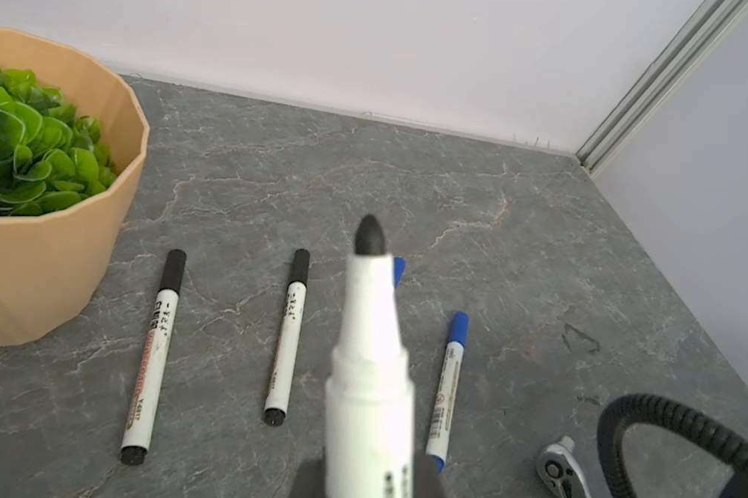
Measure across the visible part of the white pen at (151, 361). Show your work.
Real size: about 13.6 cm
Endpoints: (131, 464), (174, 249)
Size in pixels = sqrt((174 - 131)^2 + (464 - 249)^2) = 219 px
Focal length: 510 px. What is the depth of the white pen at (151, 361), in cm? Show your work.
Depth = focal length * real size / size in pixels = 510 * 13.6 / 219 = 31.7 cm
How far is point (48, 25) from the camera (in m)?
0.473
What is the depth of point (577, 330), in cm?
51.5
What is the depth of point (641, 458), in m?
0.435
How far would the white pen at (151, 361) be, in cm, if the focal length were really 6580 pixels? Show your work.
Depth = focal length * real size / size in pixels = 6580 * 13.6 / 219 = 408.6 cm
